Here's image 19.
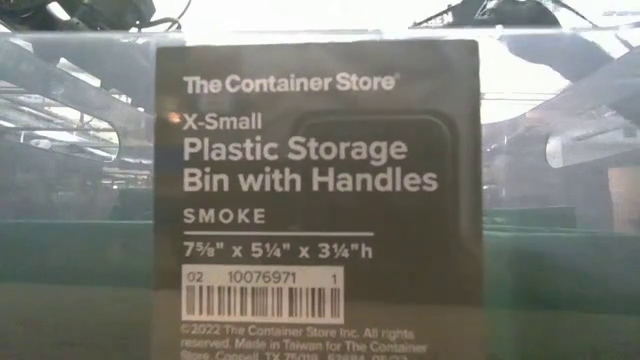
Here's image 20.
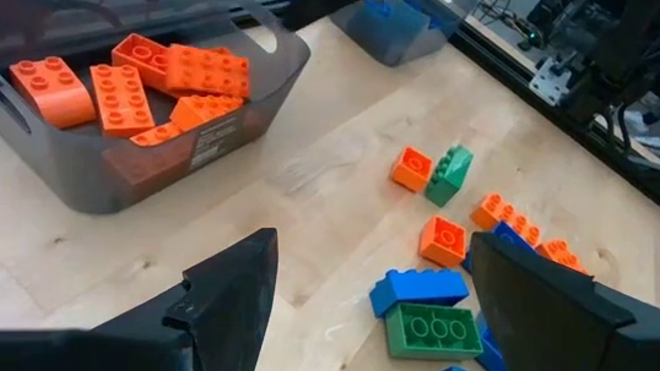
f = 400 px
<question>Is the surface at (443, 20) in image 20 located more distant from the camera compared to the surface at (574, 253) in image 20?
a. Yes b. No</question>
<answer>a. Yes</answer>
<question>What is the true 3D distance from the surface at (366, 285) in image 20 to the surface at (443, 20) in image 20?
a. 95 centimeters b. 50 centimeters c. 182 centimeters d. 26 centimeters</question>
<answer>b. 50 centimeters</answer>
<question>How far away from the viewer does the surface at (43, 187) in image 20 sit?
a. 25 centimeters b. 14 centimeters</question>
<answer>a. 25 centimeters</answer>
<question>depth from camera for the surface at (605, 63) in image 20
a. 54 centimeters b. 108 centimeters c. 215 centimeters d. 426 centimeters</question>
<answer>a. 54 centimeters</answer>
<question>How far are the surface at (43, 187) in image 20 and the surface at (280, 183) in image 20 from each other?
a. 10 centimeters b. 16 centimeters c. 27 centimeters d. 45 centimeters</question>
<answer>b. 16 centimeters</answer>
